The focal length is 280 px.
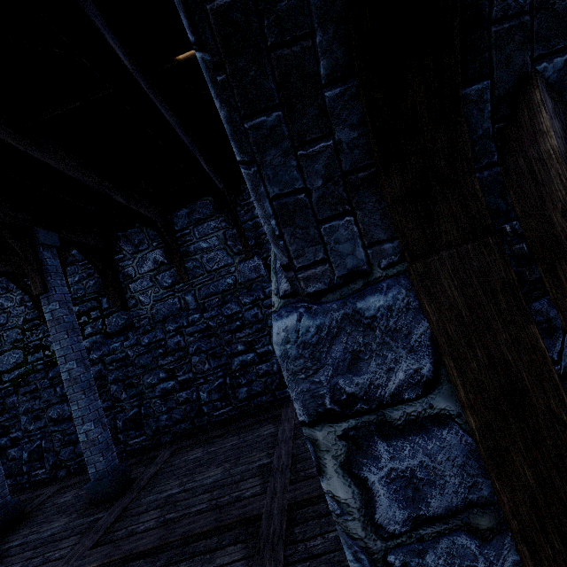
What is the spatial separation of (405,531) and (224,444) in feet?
18.2

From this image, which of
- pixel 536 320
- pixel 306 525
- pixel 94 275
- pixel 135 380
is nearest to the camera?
pixel 536 320

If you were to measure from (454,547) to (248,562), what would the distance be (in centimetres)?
260

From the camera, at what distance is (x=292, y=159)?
1210 mm

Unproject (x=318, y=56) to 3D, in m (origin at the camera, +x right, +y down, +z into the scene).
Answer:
(0.13, -0.85, 1.06)

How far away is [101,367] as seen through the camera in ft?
25.4

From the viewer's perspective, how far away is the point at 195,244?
26.4 feet

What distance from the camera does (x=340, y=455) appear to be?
1272 millimetres

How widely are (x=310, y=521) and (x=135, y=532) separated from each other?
2.73 meters

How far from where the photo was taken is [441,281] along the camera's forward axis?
1.25 m

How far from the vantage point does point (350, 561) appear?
51.9 inches

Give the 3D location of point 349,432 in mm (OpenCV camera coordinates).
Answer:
(294, 665, 1263)

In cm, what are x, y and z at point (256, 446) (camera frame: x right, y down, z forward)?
(-51, 307, 532)

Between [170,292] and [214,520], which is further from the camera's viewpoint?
[170,292]

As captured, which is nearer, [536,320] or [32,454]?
[536,320]

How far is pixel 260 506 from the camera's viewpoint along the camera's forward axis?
3.58m

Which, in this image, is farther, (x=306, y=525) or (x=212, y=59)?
(x=306, y=525)

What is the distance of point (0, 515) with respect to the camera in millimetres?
5527

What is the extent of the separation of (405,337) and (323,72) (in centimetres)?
114

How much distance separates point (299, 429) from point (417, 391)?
4778mm

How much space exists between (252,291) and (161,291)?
263 cm

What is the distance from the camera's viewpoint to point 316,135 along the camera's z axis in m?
1.18

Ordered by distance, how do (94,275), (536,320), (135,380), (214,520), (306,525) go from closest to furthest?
(536,320)
(306,525)
(214,520)
(135,380)
(94,275)
